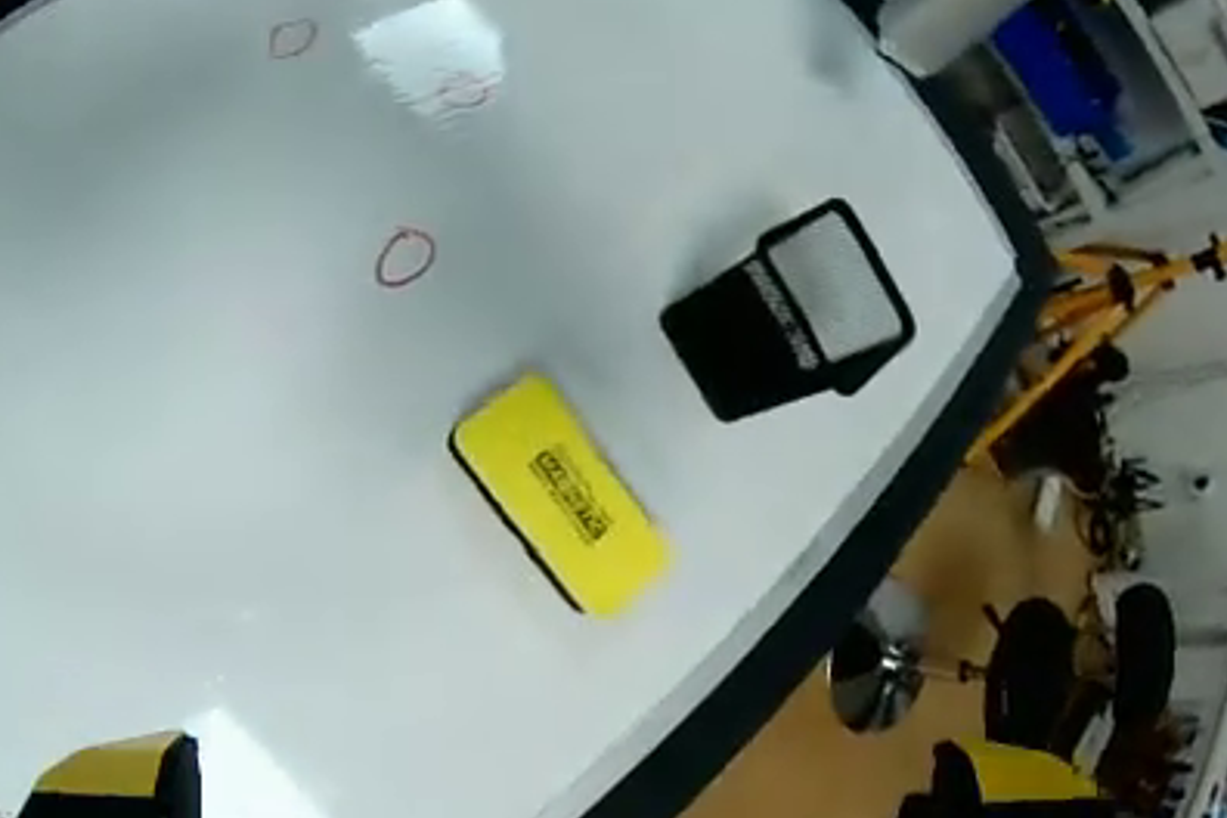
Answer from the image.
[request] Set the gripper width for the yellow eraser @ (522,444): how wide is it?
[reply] I'd say 0.053m.
